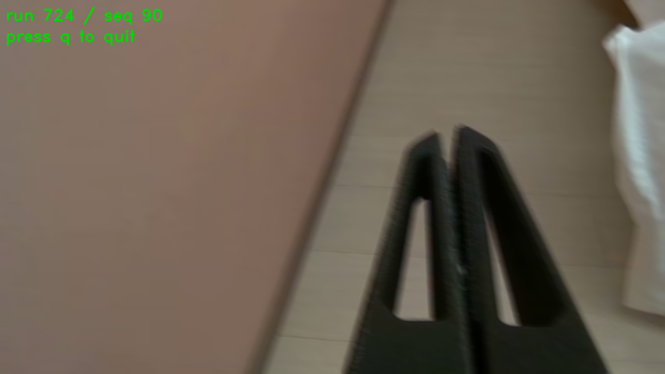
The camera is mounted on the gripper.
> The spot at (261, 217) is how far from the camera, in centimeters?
87.9
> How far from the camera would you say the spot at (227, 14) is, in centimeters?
72.5
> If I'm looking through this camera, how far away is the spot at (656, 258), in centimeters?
72.2
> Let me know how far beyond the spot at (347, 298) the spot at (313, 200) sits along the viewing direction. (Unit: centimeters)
15.1
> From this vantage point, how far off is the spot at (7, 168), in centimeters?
40.9
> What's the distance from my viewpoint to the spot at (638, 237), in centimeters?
73.2
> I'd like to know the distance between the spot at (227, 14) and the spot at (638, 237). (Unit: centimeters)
62.2
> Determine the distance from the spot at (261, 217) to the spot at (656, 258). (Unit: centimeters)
57.2
